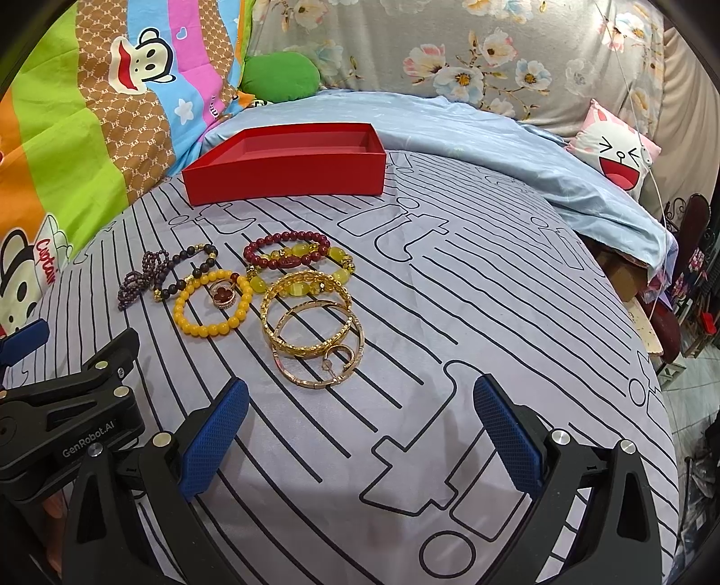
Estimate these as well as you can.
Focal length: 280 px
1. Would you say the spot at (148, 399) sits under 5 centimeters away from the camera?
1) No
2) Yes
1) No
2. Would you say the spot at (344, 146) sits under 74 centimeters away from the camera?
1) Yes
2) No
1) Yes
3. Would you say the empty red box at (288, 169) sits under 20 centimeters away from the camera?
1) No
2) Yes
1) No
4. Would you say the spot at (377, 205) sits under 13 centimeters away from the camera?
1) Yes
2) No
2) No
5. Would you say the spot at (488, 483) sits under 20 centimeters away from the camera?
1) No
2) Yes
2) Yes
